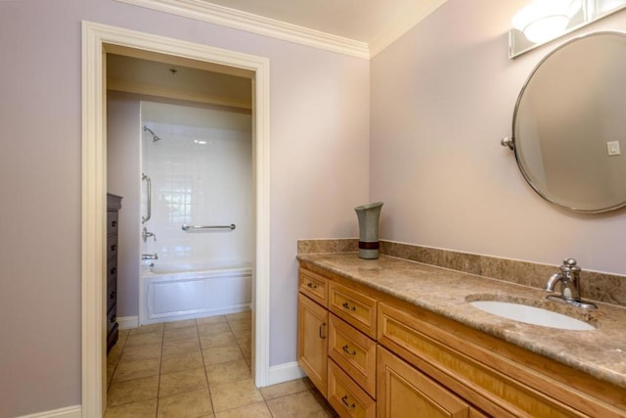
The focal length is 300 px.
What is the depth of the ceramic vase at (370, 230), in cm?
199.6
